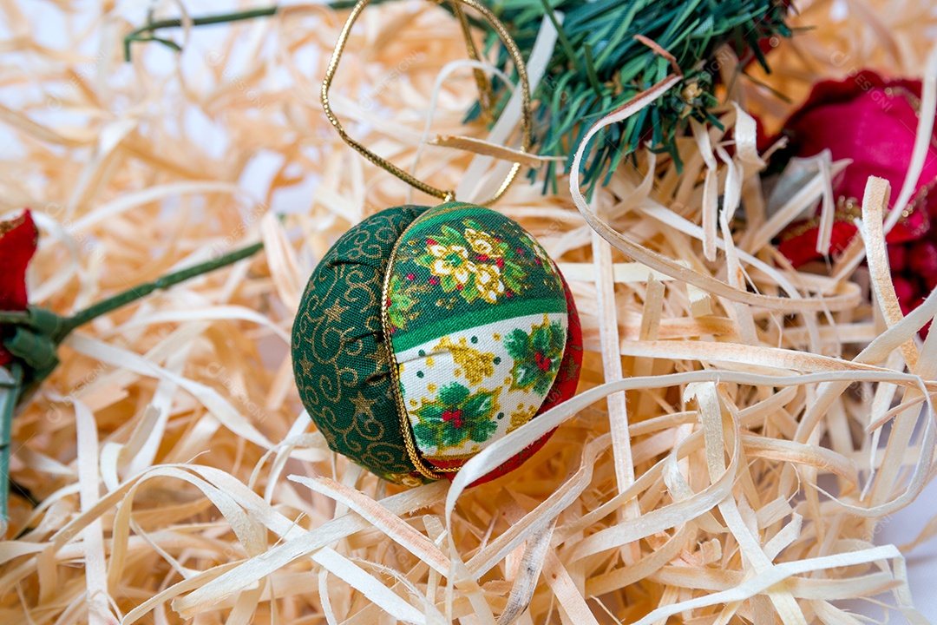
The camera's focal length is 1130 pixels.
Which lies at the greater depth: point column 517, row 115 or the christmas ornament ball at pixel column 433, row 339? point column 517, row 115
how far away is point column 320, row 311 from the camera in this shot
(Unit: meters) 0.275
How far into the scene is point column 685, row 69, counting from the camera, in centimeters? 31.8
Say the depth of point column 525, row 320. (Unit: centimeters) 27.1
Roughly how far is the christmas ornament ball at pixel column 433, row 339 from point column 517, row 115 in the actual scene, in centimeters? 10.1
